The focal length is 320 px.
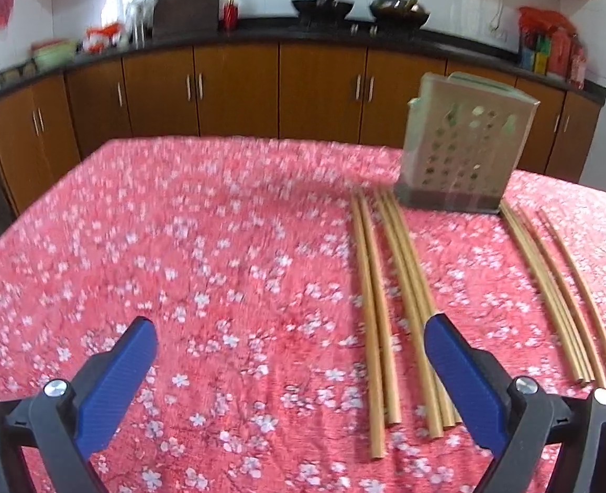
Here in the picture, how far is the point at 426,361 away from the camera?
7.37 inches

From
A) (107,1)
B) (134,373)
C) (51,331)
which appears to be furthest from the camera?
(107,1)

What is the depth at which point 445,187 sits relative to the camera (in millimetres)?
321

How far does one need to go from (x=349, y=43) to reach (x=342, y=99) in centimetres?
26.5

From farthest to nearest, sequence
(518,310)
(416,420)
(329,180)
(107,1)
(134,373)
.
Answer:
1. (107,1)
2. (329,180)
3. (518,310)
4. (416,420)
5. (134,373)

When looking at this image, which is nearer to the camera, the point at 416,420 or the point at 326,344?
the point at 416,420

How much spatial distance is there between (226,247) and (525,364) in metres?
0.26

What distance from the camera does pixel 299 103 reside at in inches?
53.28

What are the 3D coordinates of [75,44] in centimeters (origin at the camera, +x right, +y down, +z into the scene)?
(-149.8, -131.2, 141.1)

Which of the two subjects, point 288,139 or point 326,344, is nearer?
point 326,344

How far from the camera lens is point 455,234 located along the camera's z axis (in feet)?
0.99

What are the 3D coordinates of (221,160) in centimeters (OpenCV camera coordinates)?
(-10.8, -11.4, 41.0)

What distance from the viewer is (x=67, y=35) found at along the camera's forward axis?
1458 mm

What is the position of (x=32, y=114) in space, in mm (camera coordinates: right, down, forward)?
(-1267, -601, 1014)

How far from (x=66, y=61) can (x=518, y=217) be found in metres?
2.17

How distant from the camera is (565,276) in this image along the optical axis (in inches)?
10.05

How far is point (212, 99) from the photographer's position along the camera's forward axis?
4.366 feet

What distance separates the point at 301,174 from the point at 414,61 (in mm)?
1210

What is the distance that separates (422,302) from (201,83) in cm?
141.8

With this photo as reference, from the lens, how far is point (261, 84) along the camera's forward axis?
1.29 meters

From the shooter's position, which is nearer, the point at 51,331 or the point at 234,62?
the point at 51,331

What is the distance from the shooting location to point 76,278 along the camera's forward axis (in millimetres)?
227

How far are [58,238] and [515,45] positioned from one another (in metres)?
2.50
